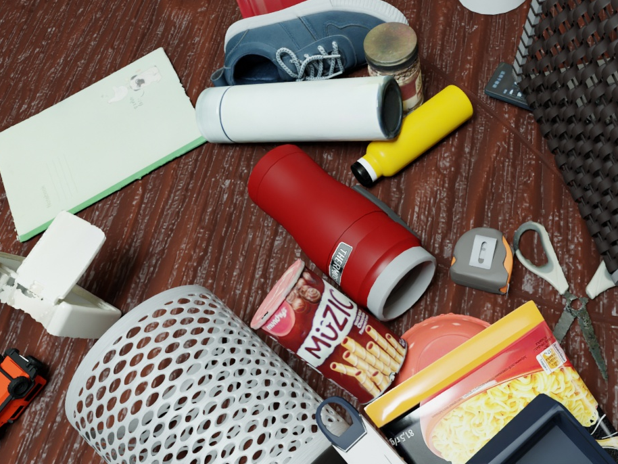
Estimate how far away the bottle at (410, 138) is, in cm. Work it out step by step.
Edge pixels: (356, 178), (467, 95)
True size across the view ≈ 15.0 cm
Size in pixels = √((467 - 356)² + (178 - 95)²) = 139 px
Focal length ≈ 620 px
Depth = focal length · true size / size in pixels = 620 · 15.0 / 139 = 66.9 cm
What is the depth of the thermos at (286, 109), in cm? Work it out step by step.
Edge pixels: (195, 111), (402, 108)
True size across the view ≈ 22.6 cm
Size in pixels = √((402 - 195)² + (111 - 108)²) = 207 px
Depth = focal length · true size / size in pixels = 620 · 22.6 / 207 = 67.7 cm
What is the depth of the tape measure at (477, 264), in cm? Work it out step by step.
Edge pixels: (485, 227), (486, 291)
True size across the view ≈ 6.2 cm
Size in pixels = √((486 - 485)² + (291 - 227)²) = 64 px
Depth = focal length · true size / size in pixels = 620 · 6.2 / 64 = 60.1 cm
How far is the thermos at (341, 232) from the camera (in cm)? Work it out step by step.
Edge pixels: (267, 152), (417, 301)
True size across the view ≈ 21.1 cm
Size in pixels = √((417 - 267)² + (301 - 152)²) = 211 px
Depth = focal length · true size / size in pixels = 620 · 21.1 / 211 = 62.0 cm
